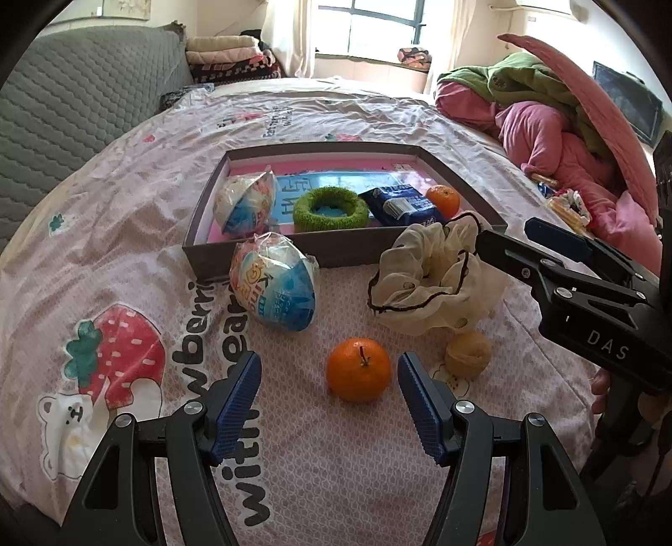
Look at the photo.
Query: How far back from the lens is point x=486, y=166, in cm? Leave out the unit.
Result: 42.4
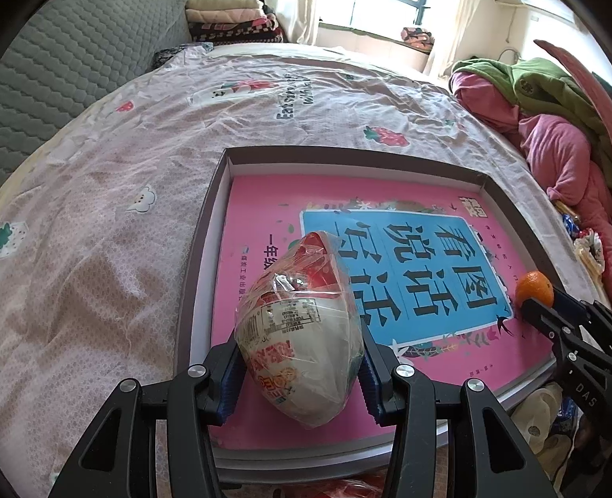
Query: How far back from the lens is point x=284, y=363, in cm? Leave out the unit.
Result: 7.0
